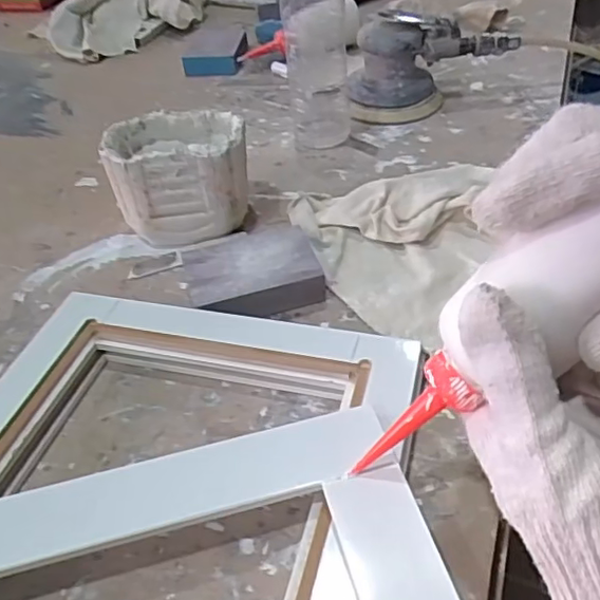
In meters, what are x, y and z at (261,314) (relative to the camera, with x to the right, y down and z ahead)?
(-0.028, 0.010, 0.450)

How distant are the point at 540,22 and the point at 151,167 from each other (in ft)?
2.163

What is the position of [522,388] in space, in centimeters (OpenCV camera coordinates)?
(8.2, 3.2, 22.6)

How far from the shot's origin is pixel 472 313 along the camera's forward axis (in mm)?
232

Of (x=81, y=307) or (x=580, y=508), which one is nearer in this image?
(x=580, y=508)

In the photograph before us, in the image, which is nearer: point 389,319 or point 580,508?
point 580,508

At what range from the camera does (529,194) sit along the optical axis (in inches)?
8.83

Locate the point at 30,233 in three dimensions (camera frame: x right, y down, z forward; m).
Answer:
(-0.250, -0.061, 0.568)

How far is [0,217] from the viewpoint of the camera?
1.941 ft

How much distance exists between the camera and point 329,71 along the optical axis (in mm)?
794

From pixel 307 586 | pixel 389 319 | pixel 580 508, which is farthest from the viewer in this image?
pixel 389 319

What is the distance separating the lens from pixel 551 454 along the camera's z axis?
0.223 m

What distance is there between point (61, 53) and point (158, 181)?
0.550 meters

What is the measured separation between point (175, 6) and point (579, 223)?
2.820ft

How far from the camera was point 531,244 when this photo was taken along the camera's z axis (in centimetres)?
23.8

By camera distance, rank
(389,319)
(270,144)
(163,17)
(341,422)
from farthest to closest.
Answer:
(163,17) > (270,144) > (389,319) > (341,422)

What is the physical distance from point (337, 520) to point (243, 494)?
0.048m

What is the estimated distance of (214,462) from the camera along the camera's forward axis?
0.319m

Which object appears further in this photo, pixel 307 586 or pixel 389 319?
pixel 389 319

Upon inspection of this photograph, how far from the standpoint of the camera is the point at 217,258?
0.469 meters

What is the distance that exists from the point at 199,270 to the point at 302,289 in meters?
0.081

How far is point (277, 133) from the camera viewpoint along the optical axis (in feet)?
2.199

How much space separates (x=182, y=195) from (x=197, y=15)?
0.605 metres
